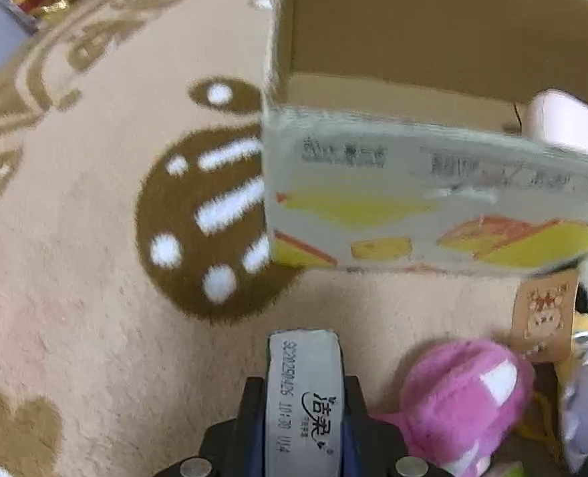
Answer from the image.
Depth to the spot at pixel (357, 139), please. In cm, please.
It's about 11.3 centimetres away.
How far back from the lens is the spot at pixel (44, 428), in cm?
It's about 15.8 centimetres away.
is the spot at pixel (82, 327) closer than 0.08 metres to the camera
No.
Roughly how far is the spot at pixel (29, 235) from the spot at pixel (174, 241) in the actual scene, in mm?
Looks like 97 millimetres.
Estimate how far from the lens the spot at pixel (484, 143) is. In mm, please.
Approximately 109 millimetres.
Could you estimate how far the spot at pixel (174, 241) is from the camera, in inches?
That's 8.1 inches.
